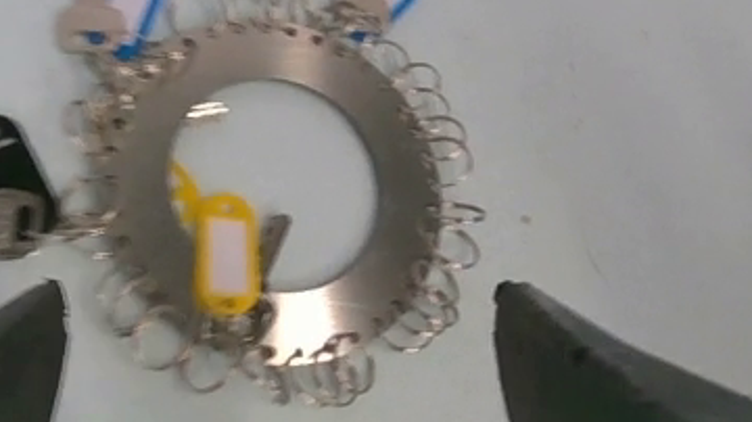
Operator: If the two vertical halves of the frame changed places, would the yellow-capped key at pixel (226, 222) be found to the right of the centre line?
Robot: Yes.
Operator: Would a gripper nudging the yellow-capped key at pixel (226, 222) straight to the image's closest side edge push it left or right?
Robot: Left.
